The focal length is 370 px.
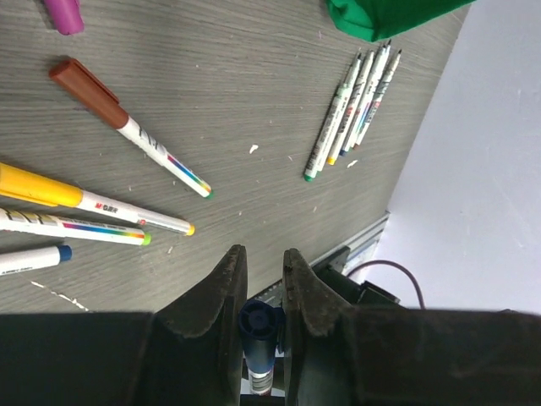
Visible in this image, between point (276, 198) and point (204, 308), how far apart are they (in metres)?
0.300

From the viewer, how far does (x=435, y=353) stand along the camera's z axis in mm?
32

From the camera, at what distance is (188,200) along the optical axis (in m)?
0.270

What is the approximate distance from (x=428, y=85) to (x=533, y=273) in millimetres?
398

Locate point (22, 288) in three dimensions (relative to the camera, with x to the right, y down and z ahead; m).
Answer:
(-0.135, 0.046, 0.195)

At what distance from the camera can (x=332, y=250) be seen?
0.608 metres

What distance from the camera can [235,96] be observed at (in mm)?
261

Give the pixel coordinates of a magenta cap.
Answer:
(64,14)

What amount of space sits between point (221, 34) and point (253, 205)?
163mm

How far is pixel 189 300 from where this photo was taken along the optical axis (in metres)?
0.085

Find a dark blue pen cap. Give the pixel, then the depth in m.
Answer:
(262, 324), 0.109 m

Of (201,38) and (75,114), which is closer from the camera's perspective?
(75,114)

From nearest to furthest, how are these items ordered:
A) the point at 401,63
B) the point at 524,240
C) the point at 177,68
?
1. the point at 177,68
2. the point at 401,63
3. the point at 524,240

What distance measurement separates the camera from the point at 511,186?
65.9cm

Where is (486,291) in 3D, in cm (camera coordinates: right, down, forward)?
(43.1, 17.6, 72.6)

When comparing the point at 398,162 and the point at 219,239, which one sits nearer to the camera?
the point at 219,239

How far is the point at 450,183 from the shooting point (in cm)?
72.2

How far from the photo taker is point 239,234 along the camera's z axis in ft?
1.149

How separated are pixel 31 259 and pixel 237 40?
178 mm
